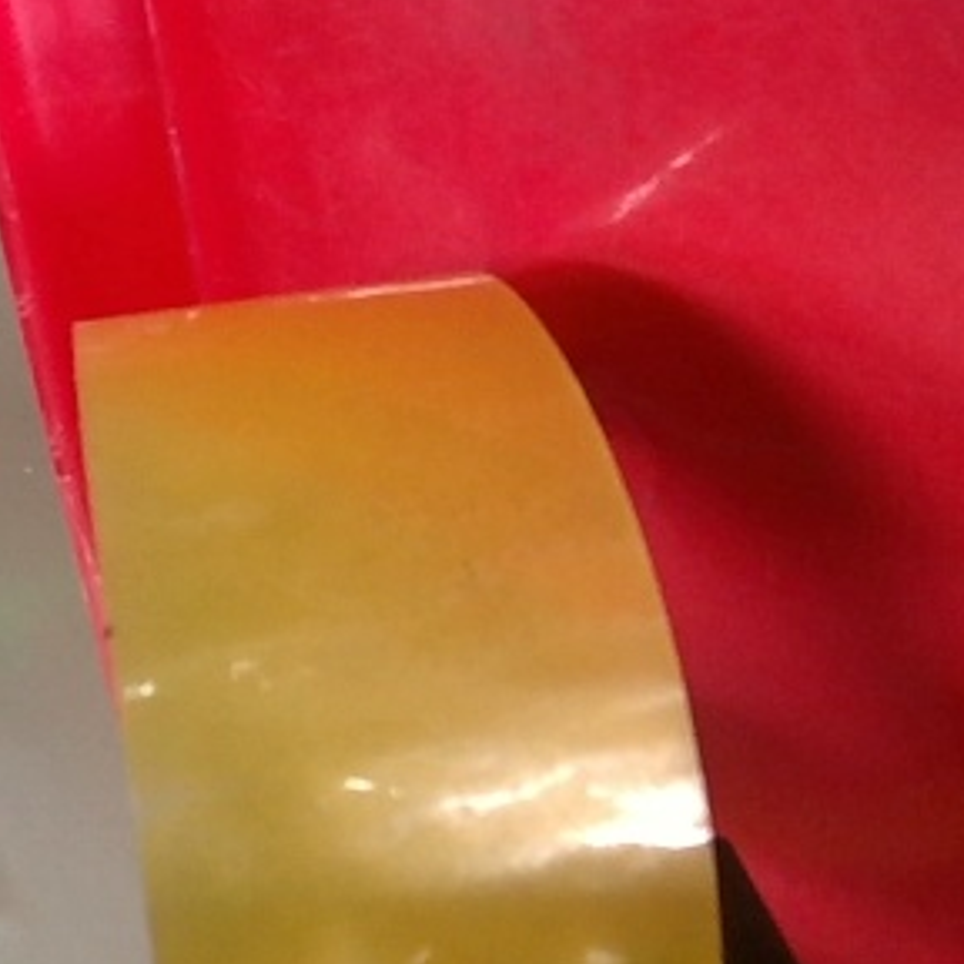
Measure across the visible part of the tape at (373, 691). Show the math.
Physical size ≈ 4.8 cm
Edges: (134, 787), (687, 708)
Size in the image = √((687 - 134)² + (787 - 708)²) = 559 px
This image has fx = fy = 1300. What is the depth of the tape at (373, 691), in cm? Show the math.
Depth = focal length · physical size / size in the image = 1300 · 4.8 / 559 = 11.2 cm
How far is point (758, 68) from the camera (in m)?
0.13
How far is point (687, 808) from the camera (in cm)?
11.2
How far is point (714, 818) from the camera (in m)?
0.18
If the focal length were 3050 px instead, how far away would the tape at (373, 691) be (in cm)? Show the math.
Depth = focal length · physical size / size in the image = 3050 · 4.8 / 559 = 26.2 cm
